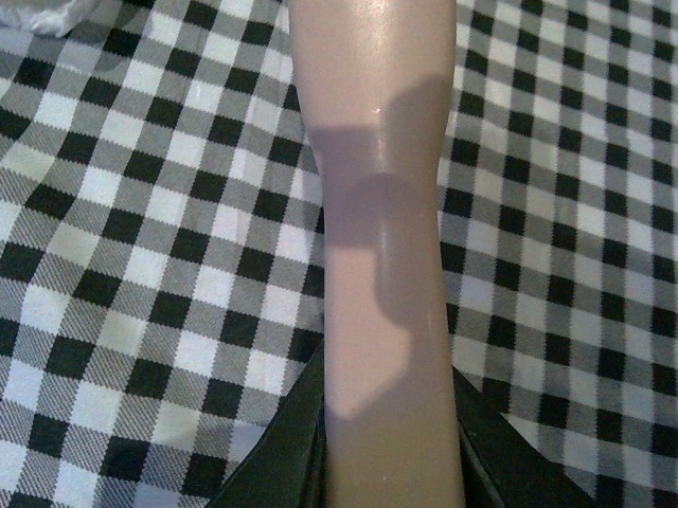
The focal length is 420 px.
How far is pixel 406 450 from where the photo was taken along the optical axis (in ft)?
0.228

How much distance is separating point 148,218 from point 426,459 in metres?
0.105

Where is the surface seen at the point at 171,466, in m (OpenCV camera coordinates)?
(-0.046, 0.056, 0.113)

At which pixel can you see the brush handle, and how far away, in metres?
(384, 243), 0.079 metres

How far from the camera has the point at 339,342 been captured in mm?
77

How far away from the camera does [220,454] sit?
0.382 ft

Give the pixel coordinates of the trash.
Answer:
[42, 12]

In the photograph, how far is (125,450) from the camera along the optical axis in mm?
112

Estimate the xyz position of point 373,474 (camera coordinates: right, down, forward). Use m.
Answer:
(0.006, 0.035, 0.069)

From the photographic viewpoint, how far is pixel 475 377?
13.5 cm

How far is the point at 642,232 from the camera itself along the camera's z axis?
160mm

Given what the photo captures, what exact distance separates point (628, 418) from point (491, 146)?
10.6cm

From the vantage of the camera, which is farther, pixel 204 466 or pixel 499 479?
pixel 204 466

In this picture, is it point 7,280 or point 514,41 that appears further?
point 514,41

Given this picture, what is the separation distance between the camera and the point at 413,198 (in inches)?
3.24

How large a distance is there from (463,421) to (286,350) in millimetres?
66

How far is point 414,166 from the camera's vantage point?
0.084m

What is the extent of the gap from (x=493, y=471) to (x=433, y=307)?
2.8cm
